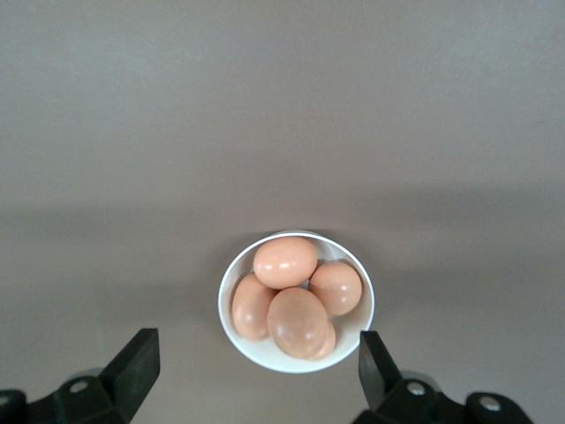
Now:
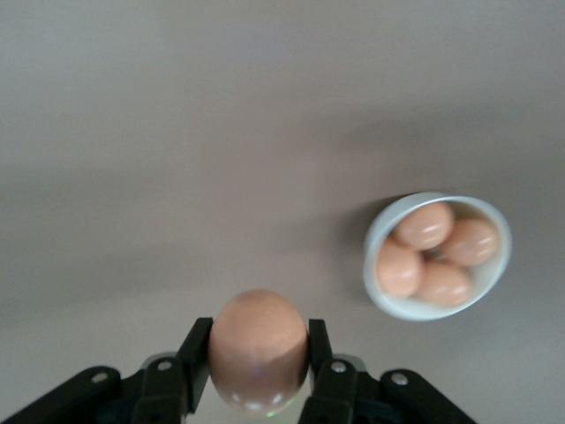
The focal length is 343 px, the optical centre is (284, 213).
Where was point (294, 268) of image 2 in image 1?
[161, 296]
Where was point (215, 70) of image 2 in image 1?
[87, 83]
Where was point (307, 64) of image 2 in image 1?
[174, 86]
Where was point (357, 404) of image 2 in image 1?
on the gripper
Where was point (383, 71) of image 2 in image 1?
[250, 102]
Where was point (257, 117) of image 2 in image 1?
[125, 134]
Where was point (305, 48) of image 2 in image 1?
[173, 71]
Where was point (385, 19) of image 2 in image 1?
[251, 52]
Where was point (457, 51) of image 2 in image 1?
[326, 89]
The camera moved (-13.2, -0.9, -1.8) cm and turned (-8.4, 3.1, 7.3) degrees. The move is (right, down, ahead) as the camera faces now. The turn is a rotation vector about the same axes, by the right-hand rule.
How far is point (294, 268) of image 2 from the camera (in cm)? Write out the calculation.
In image 1: (161, 296)
Lens distortion: small
Corrected for the turn = (161, 296) rotated by (8.4, -3.1, -7.3) degrees = (152, 261)
Shift in x = 152 - 294 = -142 px
Pixels from centre = 152 - 284 = -132 px
Depth = (focal length * move right - pixels from centre * move ahead) / shift = (343 * (-13.2) - (-132) * (-1.8)) / (-142) = (-4527.6 - 237.6) / (-142) = -4765.2 / (-142) = 33.6 cm
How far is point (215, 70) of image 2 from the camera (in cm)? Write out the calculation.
In image 1: (87, 83)
Lens distortion: small
Corrected for the turn = (87, 83) rotated by (8.4, -3.1, -7.3) degrees = (27, 47)
Shift in x = 27 - 215 = -188 px
Pixels from centre = 27 - 284 = -257 px
Depth = (focal length * move right - pixels from centre * move ahead) / shift = (343 * (-13.2) - (-257) * (-1.8)) / (-188) = (-4527.6 - 462.6) / (-188) = -4990.2 / (-188) = 26.5 cm
